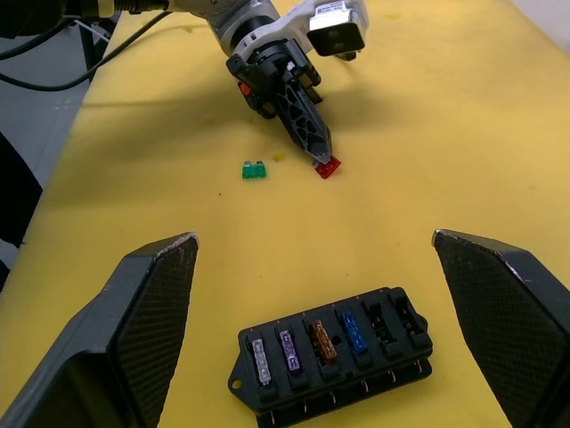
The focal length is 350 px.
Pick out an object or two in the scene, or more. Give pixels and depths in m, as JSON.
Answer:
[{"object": "fuse box", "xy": [334, 358], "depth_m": 0.160}]

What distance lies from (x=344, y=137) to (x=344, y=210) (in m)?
0.079

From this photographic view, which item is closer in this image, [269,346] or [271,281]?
[269,346]

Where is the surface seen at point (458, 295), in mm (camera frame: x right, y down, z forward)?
(47, 23, 93)

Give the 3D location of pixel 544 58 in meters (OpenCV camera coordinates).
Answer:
(0.296, -0.174, 0.391)

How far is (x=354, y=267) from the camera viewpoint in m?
0.226

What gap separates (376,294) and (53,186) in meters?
0.253

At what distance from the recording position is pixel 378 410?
17.8 cm

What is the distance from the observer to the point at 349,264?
0.745 ft

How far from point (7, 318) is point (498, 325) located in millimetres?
255

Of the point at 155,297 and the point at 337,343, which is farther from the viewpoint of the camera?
the point at 337,343

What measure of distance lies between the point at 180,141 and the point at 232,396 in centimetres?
20.4

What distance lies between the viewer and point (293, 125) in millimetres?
275

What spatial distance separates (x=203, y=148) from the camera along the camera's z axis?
291 millimetres

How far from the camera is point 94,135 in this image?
303 mm

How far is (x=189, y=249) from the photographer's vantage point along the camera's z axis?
3.93 inches

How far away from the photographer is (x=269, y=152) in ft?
0.944

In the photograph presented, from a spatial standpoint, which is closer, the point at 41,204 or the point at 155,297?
the point at 155,297
